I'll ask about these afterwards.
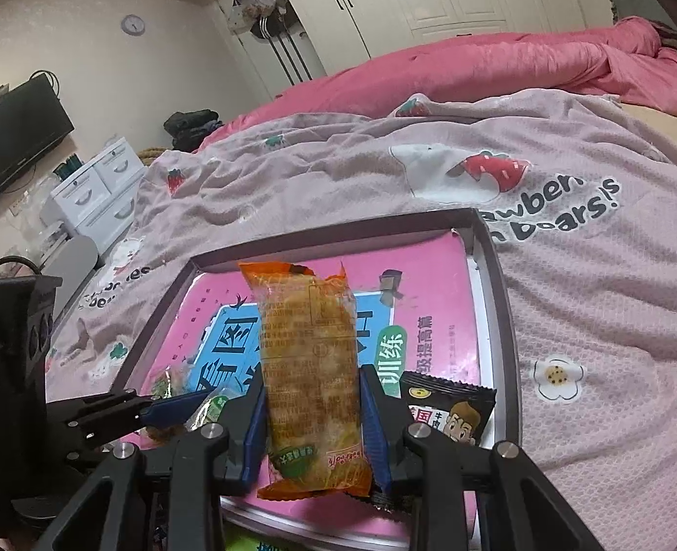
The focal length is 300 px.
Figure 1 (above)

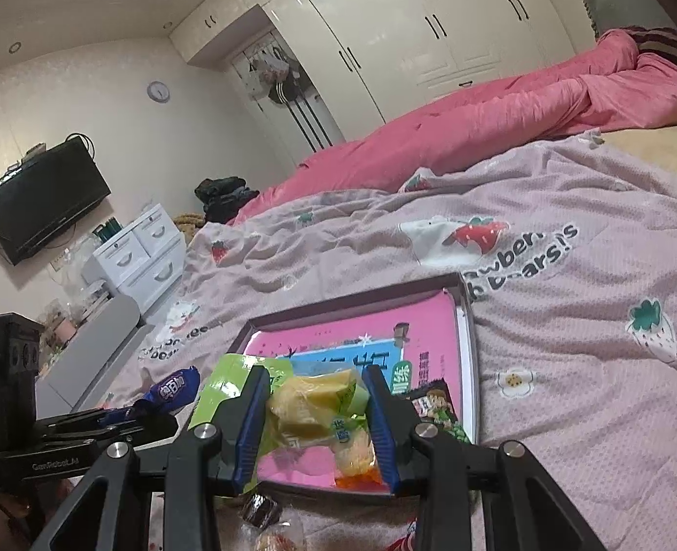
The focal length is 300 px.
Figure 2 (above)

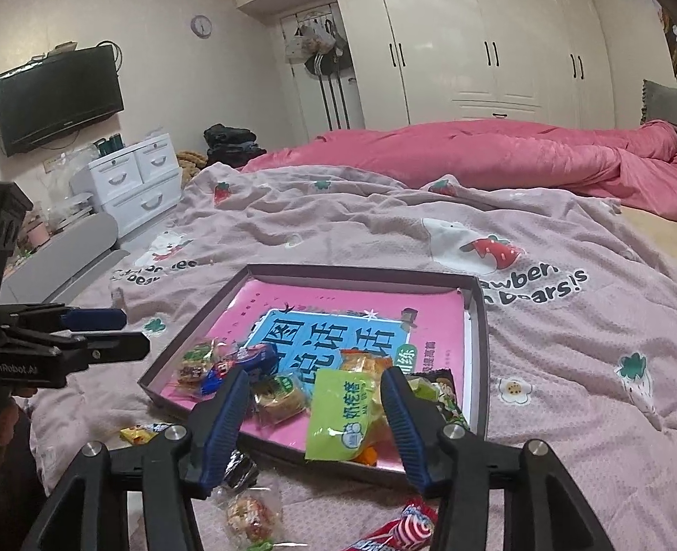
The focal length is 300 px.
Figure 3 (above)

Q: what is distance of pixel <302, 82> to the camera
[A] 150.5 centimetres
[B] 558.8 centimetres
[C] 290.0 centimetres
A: [C]
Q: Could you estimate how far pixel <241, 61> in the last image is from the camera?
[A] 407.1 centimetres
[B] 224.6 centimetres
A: [B]
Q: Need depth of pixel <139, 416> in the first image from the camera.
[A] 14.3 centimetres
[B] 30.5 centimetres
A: [A]
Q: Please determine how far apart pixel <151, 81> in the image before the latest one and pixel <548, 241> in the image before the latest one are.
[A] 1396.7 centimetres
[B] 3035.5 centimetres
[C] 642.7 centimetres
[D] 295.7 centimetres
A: [D]
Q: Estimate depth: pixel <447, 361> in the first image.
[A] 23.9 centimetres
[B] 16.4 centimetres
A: [B]
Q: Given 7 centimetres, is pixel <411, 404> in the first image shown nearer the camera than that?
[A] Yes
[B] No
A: [B]
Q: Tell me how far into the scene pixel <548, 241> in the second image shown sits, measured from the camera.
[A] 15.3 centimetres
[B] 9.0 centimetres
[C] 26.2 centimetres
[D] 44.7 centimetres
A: [C]
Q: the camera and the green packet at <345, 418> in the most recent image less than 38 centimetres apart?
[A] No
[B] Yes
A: [B]
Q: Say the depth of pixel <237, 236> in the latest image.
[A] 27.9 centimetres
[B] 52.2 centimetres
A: [B]
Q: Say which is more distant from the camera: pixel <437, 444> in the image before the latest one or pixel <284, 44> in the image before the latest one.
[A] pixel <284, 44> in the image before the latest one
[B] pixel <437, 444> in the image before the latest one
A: [A]
